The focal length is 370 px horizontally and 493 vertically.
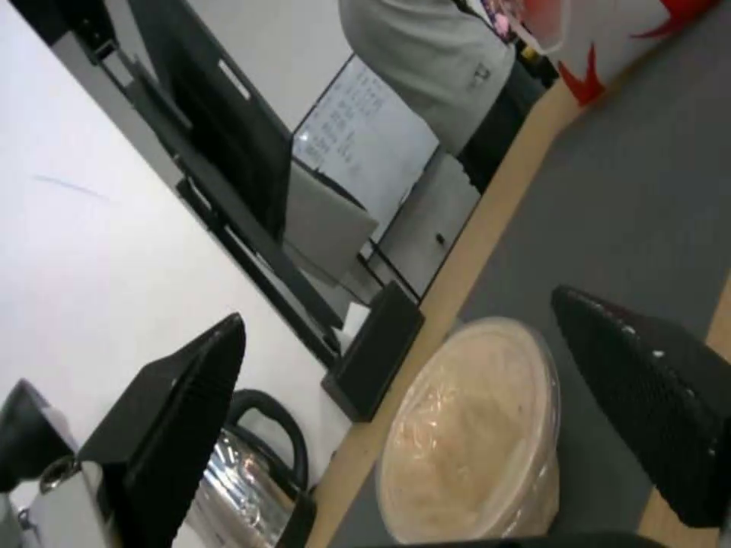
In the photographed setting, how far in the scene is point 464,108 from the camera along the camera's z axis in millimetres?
1290

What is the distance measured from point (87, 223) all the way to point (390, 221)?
7.587 feet

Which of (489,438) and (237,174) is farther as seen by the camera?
(237,174)

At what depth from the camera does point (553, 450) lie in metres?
0.193

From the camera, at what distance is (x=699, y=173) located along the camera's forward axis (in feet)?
1.028

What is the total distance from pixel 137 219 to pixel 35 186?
185 millimetres

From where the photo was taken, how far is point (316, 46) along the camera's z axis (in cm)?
319.9

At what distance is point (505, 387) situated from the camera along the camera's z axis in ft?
0.966

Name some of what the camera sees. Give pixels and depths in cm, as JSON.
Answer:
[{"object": "bowl", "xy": [472, 434], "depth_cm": 31.6}]

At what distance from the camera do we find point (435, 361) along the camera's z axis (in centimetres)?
37.3

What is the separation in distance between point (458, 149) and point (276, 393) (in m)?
0.990

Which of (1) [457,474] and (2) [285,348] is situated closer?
(1) [457,474]

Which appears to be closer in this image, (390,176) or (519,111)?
(519,111)

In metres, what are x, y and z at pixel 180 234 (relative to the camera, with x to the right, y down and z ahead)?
(-0.378, -0.070, 0.748)

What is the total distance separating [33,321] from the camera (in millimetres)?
668

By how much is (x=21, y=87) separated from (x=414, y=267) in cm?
283.0

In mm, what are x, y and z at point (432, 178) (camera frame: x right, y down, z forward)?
(628, -705, 3395)

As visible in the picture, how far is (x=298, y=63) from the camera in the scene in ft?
10.387
